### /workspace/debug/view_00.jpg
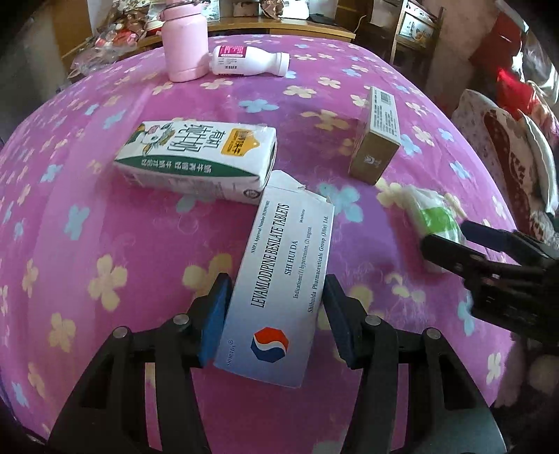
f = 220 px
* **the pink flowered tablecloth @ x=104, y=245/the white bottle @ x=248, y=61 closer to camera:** the pink flowered tablecloth
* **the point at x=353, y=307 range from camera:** 86 mm
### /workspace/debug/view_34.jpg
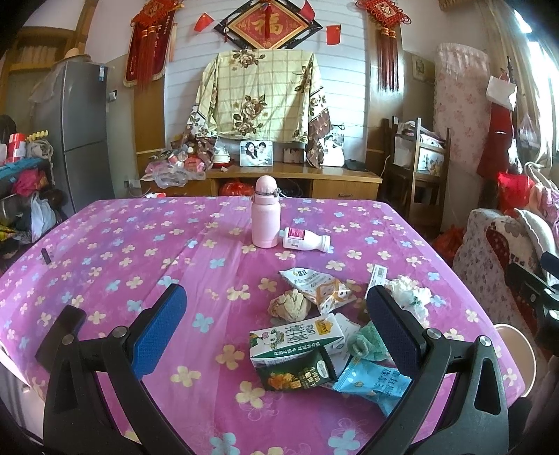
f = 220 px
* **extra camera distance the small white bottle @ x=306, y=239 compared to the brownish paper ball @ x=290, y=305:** 178 mm
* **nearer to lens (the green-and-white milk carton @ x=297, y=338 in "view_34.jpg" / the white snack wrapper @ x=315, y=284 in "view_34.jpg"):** the green-and-white milk carton
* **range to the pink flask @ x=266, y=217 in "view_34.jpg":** 483 mm
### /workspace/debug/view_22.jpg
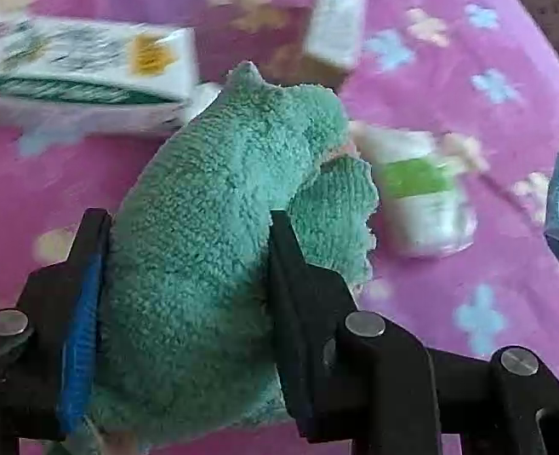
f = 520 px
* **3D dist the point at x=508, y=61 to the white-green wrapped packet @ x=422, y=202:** 217 mm
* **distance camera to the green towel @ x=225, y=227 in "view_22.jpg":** 108 mm
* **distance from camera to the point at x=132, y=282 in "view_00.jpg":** 118 mm
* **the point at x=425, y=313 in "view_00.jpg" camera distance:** 122 mm
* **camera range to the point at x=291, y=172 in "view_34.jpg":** 1476 mm
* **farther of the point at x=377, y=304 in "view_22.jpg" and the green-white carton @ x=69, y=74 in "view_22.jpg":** the point at x=377, y=304 in "view_22.jpg"
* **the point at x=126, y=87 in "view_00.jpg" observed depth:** 257 mm
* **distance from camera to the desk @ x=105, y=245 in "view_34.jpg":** 492 mm
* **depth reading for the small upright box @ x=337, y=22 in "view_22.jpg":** 271 mm
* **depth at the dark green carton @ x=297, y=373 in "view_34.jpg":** 208 mm
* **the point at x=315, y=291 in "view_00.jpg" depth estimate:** 107 mm
